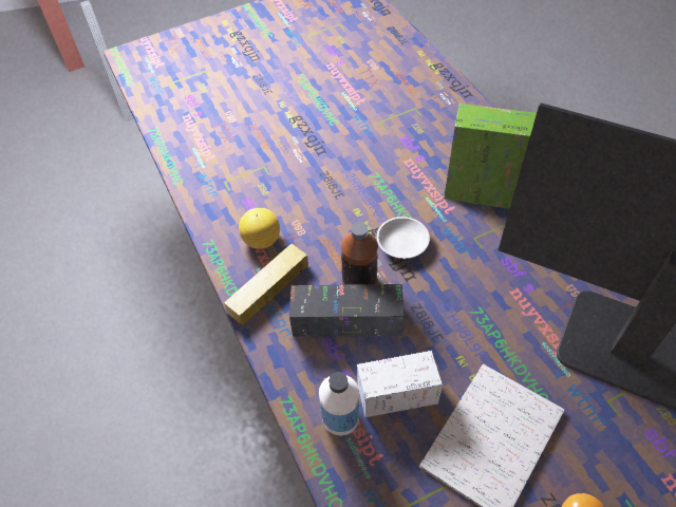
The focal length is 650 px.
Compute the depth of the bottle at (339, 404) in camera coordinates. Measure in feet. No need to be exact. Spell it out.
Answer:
three feet
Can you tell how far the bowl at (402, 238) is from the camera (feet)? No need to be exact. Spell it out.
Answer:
four feet
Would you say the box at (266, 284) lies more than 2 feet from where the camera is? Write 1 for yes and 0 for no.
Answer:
1
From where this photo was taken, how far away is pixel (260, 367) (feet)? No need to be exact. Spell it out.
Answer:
four feet
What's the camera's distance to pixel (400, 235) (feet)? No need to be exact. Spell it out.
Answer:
four feet
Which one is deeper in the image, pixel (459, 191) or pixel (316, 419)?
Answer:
pixel (459, 191)
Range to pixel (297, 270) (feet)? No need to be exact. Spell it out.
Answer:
four feet
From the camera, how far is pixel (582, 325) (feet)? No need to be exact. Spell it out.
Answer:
four feet
